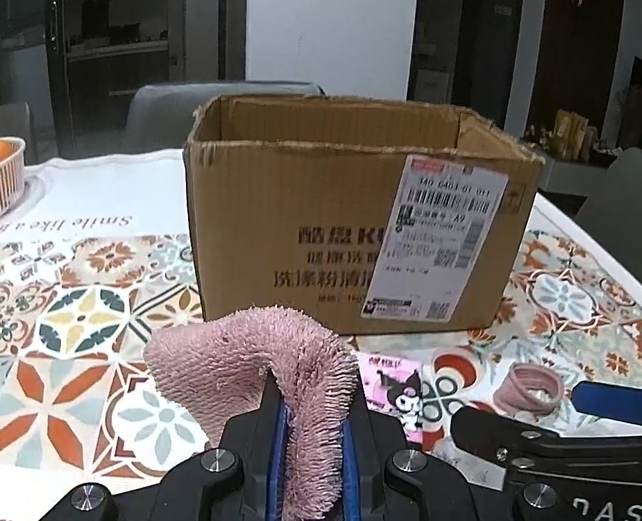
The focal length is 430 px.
The 3D distance between the spot at (150,417) and the spot at (597,343) comes to 0.37 m.
Looking through the camera, the spot at (150,417) is about 0.24 m away.
The real-world distance between the spot at (505,395) and the spot at (588,88) is approximately 2.78 m.
Measured from the camera, the spot at (343,79) is 1.40 m away.
